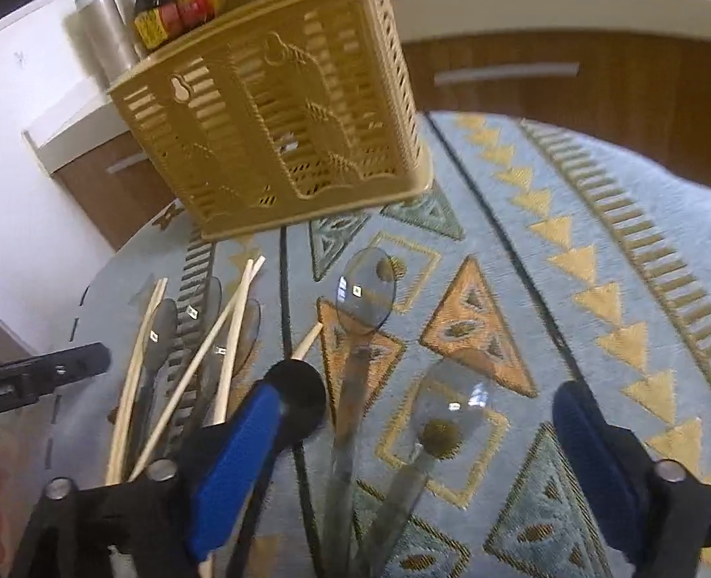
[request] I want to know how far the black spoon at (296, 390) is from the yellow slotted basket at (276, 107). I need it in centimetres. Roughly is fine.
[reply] 16 centimetres.
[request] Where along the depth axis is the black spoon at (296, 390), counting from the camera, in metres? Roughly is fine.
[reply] 0.19 metres.
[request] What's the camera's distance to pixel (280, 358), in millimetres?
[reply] 220 millimetres.
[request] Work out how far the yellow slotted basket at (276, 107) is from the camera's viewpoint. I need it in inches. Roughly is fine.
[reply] 8 inches.
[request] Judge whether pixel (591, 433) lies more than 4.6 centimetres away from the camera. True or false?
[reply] True.
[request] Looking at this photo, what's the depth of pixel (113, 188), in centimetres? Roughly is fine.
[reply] 55 centimetres.
